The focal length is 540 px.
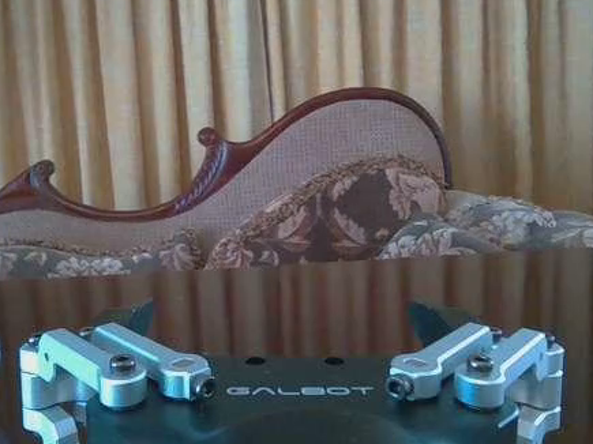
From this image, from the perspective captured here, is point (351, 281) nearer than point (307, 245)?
Yes

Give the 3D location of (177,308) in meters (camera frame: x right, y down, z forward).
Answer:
(-0.113, 0.081, 0.504)

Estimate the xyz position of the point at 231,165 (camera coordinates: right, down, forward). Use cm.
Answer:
(-22.0, -19.1, 176.9)

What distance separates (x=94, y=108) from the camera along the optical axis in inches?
85.05

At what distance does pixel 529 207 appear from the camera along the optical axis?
4.483 ft

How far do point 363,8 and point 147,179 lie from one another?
3.811ft

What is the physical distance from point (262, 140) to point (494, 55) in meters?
1.209

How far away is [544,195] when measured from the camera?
2.421m

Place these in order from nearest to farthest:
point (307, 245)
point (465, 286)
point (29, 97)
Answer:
point (465, 286) < point (307, 245) < point (29, 97)

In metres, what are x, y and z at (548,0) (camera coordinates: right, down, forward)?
(1.085, -0.959, 2.316)

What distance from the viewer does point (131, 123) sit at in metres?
2.162

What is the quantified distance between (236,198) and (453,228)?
766 millimetres

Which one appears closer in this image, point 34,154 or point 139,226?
point 139,226

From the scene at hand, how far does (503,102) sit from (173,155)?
1.441 m

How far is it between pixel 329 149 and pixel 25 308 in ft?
4.258

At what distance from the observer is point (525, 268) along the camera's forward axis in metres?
0.598

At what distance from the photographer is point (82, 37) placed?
2.096 m

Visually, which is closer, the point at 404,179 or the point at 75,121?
the point at 404,179

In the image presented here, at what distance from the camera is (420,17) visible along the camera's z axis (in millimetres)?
2255

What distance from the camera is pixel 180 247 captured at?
159.9 cm

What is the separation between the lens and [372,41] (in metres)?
2.252

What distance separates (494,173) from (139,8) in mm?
1680

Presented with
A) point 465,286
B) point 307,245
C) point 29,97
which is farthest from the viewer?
point 29,97
